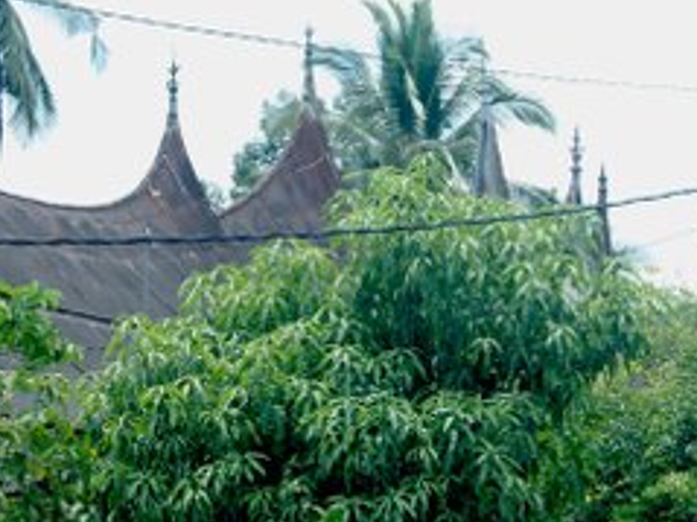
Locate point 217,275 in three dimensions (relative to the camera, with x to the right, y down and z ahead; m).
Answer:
(-1.03, 0.11, 17.09)

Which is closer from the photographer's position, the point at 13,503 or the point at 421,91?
the point at 13,503

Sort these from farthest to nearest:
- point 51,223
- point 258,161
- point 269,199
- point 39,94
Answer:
1. point 258,161
2. point 39,94
3. point 269,199
4. point 51,223

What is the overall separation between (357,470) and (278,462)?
69 centimetres

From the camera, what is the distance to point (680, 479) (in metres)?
20.4

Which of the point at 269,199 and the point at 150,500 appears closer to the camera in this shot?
the point at 150,500

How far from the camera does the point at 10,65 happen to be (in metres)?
40.3

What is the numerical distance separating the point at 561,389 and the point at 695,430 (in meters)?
5.80

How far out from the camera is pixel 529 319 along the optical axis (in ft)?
50.1

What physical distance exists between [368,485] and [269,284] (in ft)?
5.91

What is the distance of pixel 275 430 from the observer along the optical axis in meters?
14.8

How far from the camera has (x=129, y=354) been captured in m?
15.3

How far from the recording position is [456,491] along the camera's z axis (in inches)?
592

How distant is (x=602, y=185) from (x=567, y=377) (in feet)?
79.3

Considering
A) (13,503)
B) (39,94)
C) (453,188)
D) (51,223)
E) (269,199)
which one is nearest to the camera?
(13,503)

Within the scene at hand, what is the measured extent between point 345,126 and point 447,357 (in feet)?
98.5

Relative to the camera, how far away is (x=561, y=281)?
51.5 feet

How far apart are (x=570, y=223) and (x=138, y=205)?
1120cm

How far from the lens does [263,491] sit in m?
14.7

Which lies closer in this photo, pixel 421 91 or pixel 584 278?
pixel 584 278

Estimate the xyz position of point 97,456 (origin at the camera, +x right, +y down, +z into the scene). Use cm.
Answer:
(-170, 132, 1473)

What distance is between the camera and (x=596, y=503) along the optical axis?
2100 centimetres

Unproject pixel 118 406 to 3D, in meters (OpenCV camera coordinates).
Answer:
(-1.59, 1.00, 15.02)
